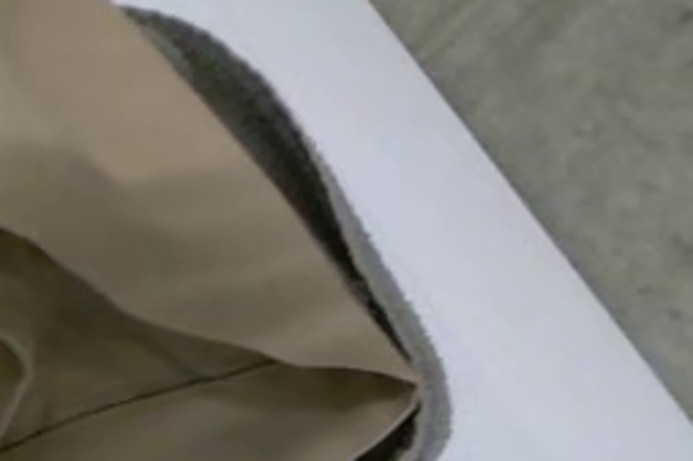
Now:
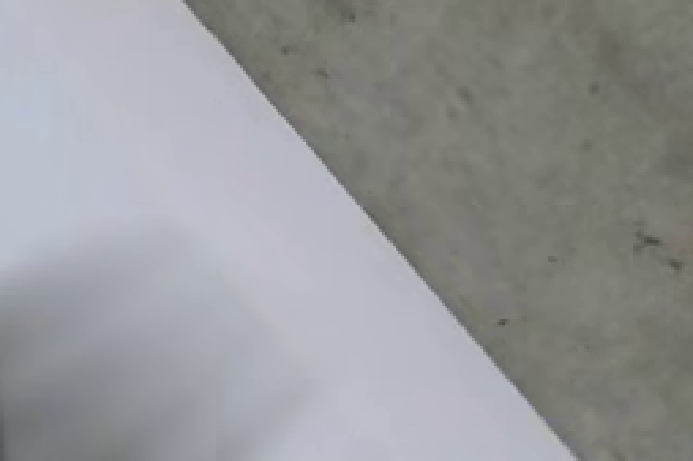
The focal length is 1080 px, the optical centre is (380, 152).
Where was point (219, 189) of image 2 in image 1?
[592, 442]
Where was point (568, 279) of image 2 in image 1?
out of view
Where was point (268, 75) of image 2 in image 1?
[624, 310]
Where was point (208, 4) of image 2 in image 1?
[573, 243]
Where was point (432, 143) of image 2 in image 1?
out of view
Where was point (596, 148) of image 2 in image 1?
out of view
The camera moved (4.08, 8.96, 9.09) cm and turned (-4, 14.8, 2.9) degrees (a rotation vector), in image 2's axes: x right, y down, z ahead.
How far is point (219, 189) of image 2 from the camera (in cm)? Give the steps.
Same point in image 1: (592, 442)
Lens distortion: small
With the camera's turn undone = (592, 442) rotated by (4, -14.8, -2.9) degrees = (321, 354)
Shift in y = 354 - 189 = 165 px
Pixels from centre = 354 - 152 = 202 px
Depth = (focal length * move down - pixels from centre * move ahead) / shift = (1080 * 8.96 - 202 * 9.09) / 165 = (9676.8 - 1836.18) / 165 = 7840.62 / 165 = 47.5 cm
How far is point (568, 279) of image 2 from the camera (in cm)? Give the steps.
Same point in image 1: out of view, so can't triangulate
Estimated depth ≈ 57.1 cm
